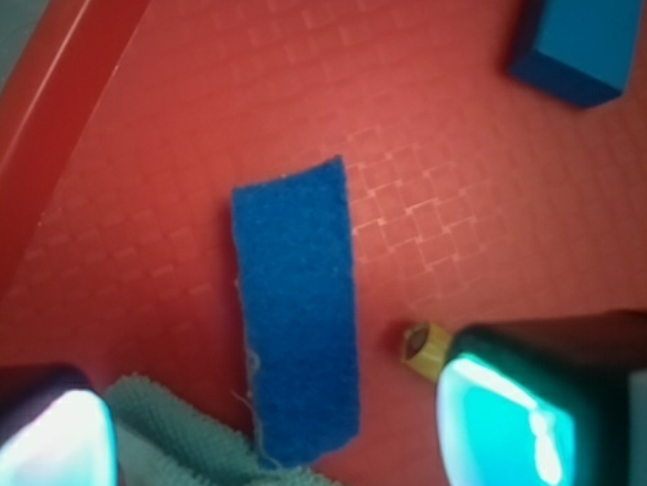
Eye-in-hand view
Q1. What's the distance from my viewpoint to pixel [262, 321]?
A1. Around 102 mm.

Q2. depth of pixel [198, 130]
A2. Around 121 mm.

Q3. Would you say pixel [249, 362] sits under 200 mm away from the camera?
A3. Yes.

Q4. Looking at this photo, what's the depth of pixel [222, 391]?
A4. Around 118 mm.

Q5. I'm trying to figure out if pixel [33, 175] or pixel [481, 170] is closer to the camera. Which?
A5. Pixel [33, 175].

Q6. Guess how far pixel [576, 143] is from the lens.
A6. Around 135 mm.

